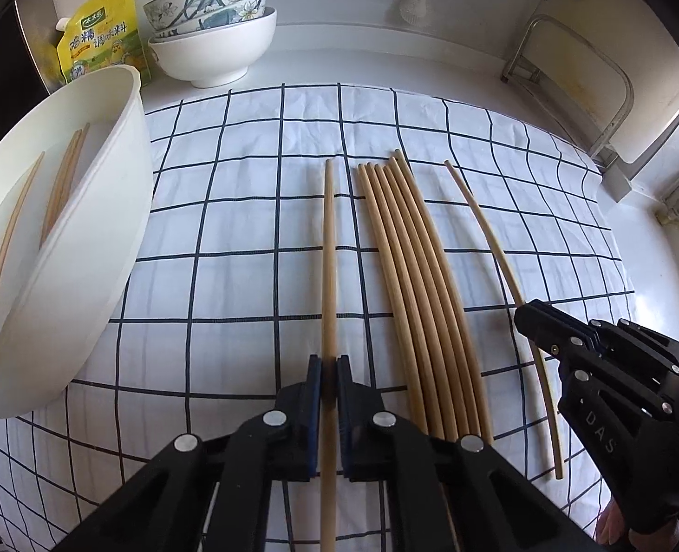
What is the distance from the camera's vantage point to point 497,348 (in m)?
0.146

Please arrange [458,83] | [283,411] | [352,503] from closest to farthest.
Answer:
[283,411] < [352,503] < [458,83]

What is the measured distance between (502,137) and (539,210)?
79 millimetres

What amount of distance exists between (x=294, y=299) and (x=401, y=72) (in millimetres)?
318

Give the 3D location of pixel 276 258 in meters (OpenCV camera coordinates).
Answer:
(-0.034, -0.010, 0.153)

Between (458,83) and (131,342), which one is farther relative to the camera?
(458,83)

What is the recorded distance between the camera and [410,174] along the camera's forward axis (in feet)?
0.618

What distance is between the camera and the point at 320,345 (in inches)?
5.36

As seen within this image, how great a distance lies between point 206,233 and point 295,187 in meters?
0.063

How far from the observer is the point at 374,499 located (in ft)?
0.349

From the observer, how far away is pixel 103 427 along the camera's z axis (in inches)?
3.94

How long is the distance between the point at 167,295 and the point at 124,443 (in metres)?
0.089

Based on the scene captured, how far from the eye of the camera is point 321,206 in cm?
17.2

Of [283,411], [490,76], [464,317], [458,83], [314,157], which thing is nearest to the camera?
[283,411]

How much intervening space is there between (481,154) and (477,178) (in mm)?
35

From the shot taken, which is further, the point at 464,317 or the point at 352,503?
the point at 464,317

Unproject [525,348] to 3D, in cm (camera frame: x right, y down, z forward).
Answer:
(11.9, 4.4, 14.8)

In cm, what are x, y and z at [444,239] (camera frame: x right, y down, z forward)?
(6.7, -2.3, 17.3)

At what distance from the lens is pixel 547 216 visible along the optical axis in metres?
0.200

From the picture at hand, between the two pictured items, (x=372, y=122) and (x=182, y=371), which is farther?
(x=372, y=122)

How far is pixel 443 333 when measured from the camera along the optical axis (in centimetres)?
14.1

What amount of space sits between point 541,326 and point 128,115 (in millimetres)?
236

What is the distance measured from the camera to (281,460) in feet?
0.207
